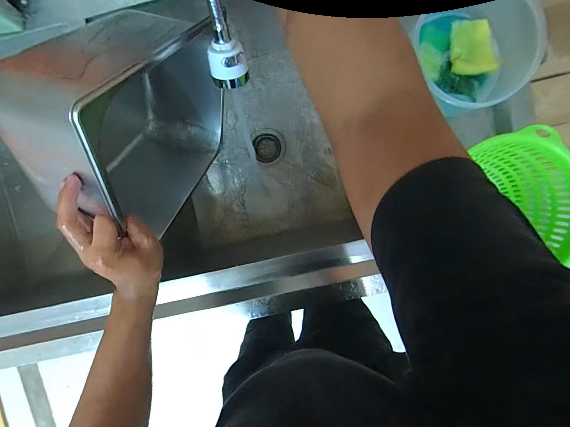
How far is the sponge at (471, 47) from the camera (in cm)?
44.5
